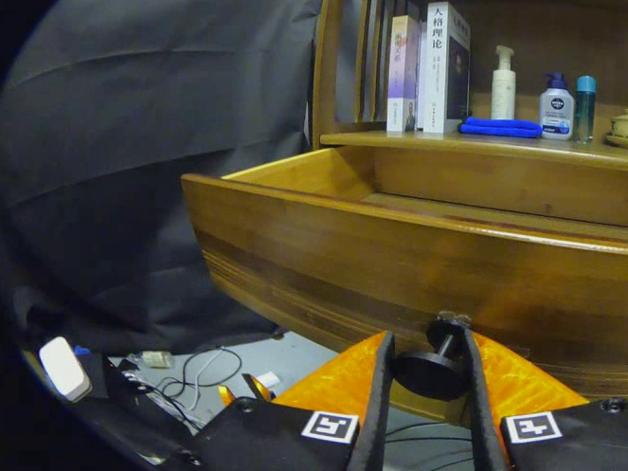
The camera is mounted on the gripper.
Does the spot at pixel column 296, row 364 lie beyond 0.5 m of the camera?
Yes.

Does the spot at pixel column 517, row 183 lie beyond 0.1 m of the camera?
Yes.

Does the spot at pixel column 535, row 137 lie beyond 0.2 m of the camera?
Yes.

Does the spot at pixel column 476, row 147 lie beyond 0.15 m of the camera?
Yes.

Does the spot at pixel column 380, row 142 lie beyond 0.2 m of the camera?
Yes.

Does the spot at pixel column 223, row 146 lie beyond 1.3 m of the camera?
No.

